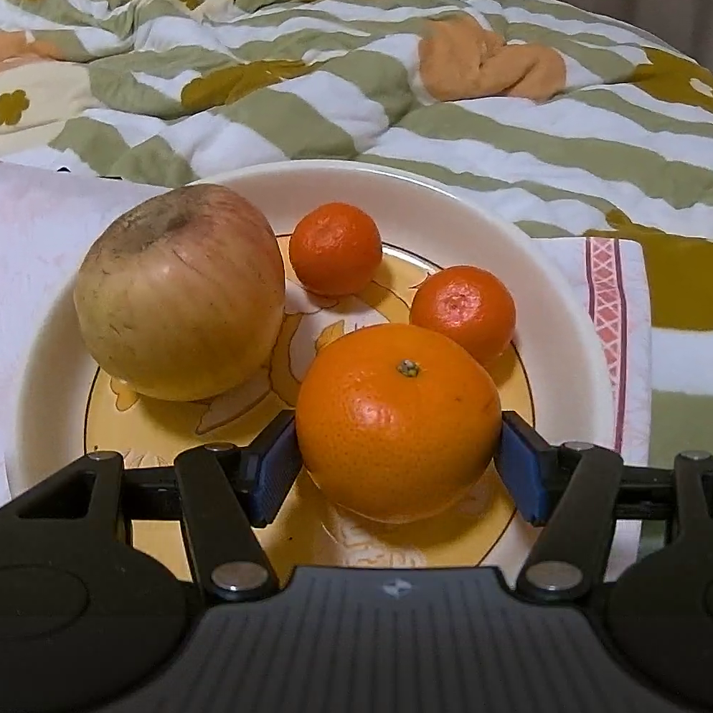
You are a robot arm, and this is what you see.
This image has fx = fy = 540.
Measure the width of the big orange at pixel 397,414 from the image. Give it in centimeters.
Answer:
4.9 centimeters
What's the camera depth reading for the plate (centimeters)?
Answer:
16.6 centimeters
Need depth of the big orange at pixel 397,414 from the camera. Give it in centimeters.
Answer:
11.7 centimeters
